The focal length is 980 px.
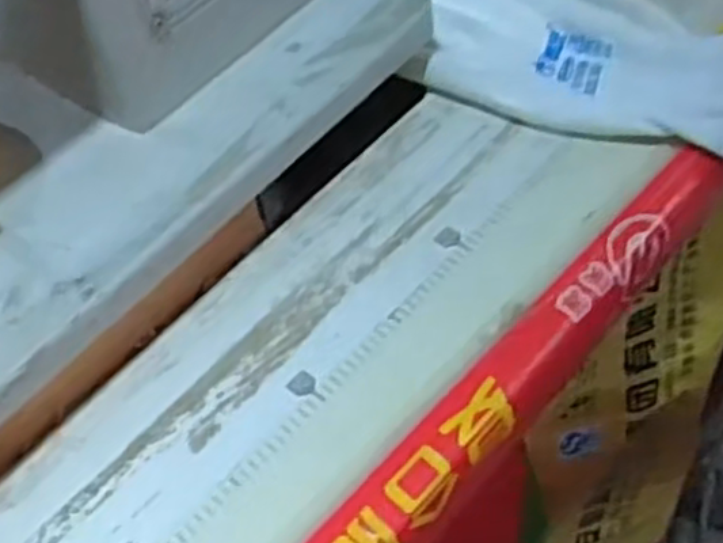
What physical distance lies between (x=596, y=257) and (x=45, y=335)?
23.9cm

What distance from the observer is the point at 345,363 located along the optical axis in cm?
42.2

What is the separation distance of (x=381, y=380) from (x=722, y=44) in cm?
23.5

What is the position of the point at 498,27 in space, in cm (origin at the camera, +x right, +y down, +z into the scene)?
(7.4, -13.1, 53.0)

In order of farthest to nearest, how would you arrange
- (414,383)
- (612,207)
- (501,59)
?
(501,59) → (612,207) → (414,383)

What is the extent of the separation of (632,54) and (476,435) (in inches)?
8.73

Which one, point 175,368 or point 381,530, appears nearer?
point 381,530

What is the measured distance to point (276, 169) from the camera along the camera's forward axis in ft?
1.433

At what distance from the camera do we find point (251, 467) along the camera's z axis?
1.301 ft

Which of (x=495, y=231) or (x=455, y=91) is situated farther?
(x=455, y=91)

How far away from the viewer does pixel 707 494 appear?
0.905 meters

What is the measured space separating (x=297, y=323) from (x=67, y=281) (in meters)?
0.102

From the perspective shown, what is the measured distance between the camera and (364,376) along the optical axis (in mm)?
417

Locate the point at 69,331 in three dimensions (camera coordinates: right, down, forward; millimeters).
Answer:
(-116, 24, 389)

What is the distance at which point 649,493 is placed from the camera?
79.5cm

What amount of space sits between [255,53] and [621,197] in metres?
0.186

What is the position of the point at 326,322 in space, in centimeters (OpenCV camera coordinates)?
(-1.6, 2.3, 43.7)

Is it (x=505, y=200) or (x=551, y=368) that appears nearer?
(x=551, y=368)

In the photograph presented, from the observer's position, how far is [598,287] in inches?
17.08

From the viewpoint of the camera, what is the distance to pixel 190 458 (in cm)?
40.2

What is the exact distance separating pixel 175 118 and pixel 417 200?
0.121 meters

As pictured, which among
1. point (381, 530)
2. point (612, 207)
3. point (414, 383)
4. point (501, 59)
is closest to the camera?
point (381, 530)

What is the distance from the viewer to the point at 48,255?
402 mm
